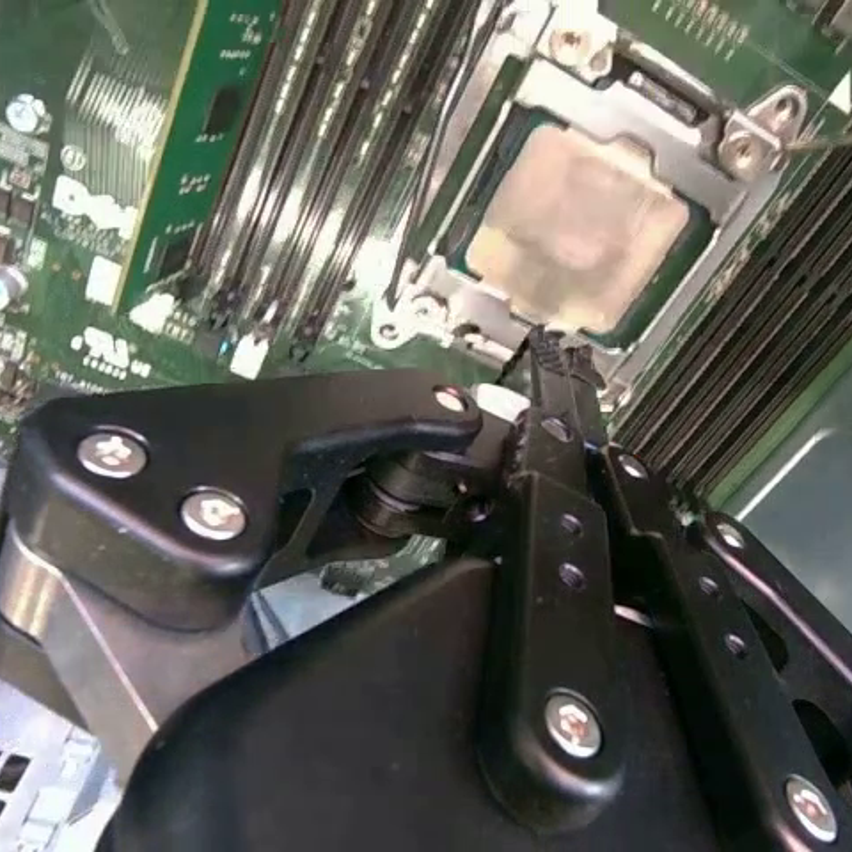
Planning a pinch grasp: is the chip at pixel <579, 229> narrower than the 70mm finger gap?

yes

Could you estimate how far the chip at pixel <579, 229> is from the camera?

~165mm

